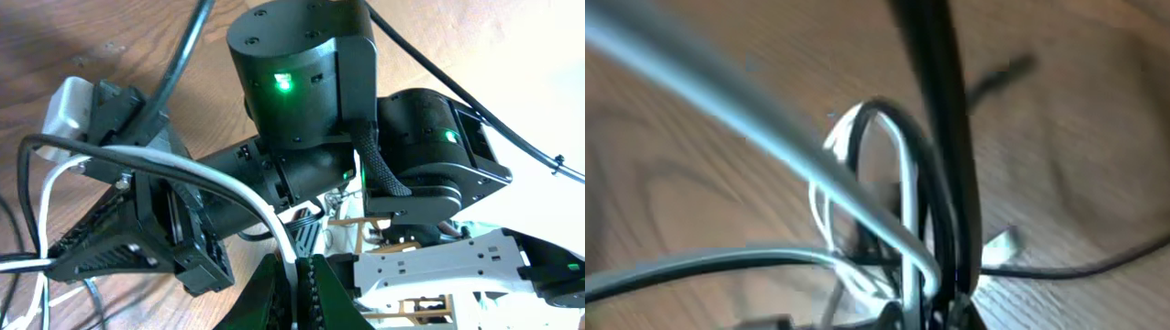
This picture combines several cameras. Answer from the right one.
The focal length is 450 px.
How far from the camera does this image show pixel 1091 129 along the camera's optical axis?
0.185 m

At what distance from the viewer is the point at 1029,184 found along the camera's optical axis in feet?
0.643

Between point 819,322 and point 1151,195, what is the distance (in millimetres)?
179

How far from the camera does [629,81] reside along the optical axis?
353 mm

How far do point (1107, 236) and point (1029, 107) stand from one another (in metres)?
0.066

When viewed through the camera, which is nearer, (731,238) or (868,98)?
(868,98)

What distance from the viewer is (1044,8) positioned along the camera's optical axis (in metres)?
0.200

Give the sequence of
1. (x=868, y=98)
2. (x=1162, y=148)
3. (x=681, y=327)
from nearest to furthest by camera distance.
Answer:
1. (x=1162, y=148)
2. (x=868, y=98)
3. (x=681, y=327)

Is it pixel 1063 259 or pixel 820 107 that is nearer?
pixel 1063 259

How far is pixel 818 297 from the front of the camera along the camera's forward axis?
9.84 inches

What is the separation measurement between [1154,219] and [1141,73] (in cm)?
6.0

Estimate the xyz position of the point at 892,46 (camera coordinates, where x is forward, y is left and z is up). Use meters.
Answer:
(0.239, -0.009, 0.063)

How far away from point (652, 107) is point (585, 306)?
166 mm

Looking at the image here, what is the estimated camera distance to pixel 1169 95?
6.74 inches

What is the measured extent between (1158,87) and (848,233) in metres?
0.161

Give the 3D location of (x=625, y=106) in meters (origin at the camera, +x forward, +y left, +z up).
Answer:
(0.353, 0.188, 0.043)

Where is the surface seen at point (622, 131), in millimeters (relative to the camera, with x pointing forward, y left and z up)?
(352, 190, 25)

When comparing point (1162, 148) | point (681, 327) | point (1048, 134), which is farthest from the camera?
point (681, 327)

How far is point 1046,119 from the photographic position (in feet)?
0.640

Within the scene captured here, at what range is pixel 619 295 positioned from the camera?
341 mm

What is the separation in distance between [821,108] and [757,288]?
0.114 m

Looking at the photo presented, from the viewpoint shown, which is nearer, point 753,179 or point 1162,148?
point 1162,148

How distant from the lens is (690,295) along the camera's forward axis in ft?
0.992
